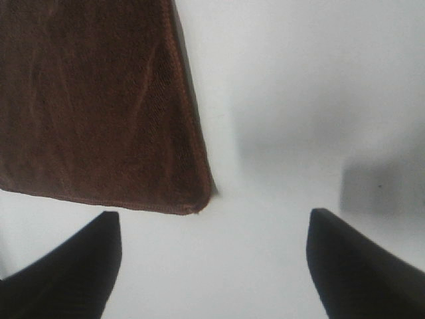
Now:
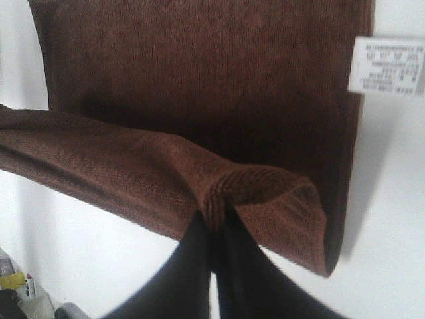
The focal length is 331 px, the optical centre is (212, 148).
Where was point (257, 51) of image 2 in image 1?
out of view
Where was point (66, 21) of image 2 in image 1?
out of view
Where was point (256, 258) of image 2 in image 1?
on the gripper
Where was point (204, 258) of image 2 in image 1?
on the gripper
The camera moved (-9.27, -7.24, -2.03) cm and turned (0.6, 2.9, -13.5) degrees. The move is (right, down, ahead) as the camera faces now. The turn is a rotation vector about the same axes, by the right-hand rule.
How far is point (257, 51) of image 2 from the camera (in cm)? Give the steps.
Match in image 1: out of view, so can't triangulate
Estimated depth ≈ 19.0 cm
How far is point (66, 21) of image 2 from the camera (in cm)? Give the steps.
Match in image 1: out of view, so can't triangulate
Estimated depth ≈ 29.8 cm
